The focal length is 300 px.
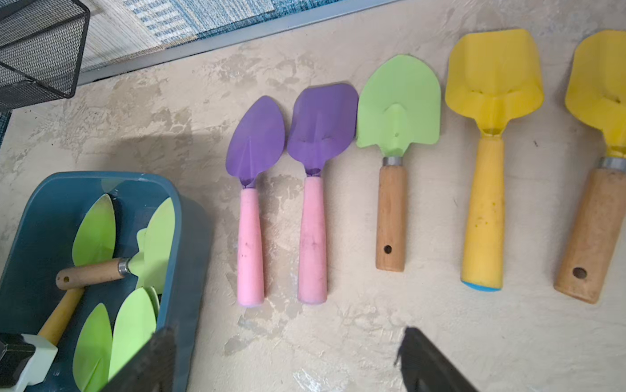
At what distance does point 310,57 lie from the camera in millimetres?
335

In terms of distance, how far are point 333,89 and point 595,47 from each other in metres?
0.204

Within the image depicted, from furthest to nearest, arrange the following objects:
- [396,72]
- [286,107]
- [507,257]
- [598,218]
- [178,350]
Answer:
[286,107]
[396,72]
[178,350]
[507,257]
[598,218]

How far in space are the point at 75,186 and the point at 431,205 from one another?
390 millimetres

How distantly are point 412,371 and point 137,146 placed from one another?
426mm

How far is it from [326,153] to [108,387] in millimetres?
229

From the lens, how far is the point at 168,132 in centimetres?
38.3

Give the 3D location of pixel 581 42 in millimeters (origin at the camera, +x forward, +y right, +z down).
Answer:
(251, 214, -115)

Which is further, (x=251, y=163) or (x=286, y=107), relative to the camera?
(x=286, y=107)

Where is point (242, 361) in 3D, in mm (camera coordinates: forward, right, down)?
(283, -67, 143)

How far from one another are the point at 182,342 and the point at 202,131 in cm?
22.2

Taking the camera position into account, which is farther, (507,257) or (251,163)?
(251,163)

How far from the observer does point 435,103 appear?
27.0 centimetres

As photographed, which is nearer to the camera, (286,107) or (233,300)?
(233,300)

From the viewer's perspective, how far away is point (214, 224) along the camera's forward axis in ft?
1.070

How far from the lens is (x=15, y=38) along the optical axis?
0.414 meters

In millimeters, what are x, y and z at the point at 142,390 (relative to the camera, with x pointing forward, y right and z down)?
(74, -43, 45)

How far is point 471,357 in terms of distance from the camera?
231mm

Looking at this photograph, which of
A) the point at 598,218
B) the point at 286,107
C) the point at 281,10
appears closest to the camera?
the point at 598,218

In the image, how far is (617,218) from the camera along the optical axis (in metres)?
0.203

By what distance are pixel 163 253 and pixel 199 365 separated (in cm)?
11.2

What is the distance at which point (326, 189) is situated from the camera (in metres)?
0.295

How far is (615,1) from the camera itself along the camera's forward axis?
0.252 meters
